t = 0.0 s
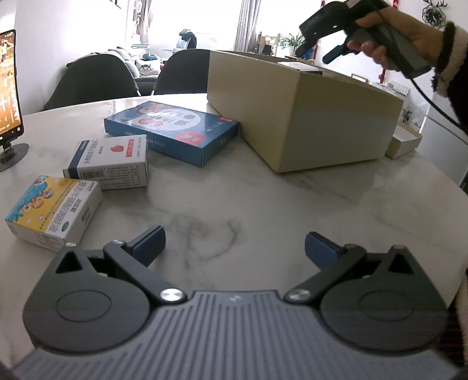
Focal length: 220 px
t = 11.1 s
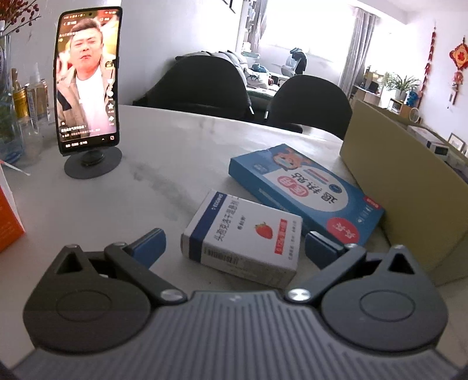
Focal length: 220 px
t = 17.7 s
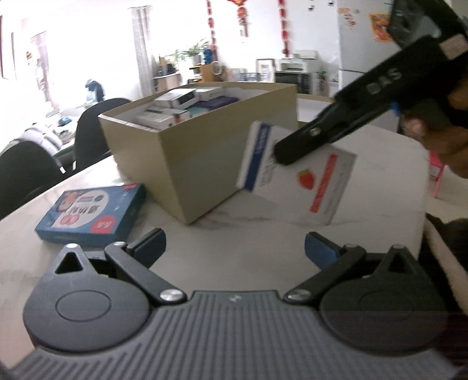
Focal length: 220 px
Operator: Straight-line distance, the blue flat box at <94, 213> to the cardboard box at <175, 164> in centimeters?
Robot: 15 centimeters
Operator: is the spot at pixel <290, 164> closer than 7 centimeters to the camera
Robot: No
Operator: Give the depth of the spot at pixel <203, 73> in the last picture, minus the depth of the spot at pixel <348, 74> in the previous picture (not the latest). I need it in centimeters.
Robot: -71 centimeters
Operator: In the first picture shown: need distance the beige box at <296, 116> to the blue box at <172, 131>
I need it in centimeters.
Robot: 14 centimeters
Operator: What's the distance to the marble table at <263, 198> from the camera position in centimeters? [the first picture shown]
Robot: 21 centimeters
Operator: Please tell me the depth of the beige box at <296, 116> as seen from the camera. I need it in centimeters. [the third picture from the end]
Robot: 20 centimeters
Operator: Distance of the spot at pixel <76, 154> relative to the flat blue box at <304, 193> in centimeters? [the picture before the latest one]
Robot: 31 centimeters
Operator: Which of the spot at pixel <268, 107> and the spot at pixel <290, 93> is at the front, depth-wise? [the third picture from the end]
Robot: The spot at pixel <290, 93>
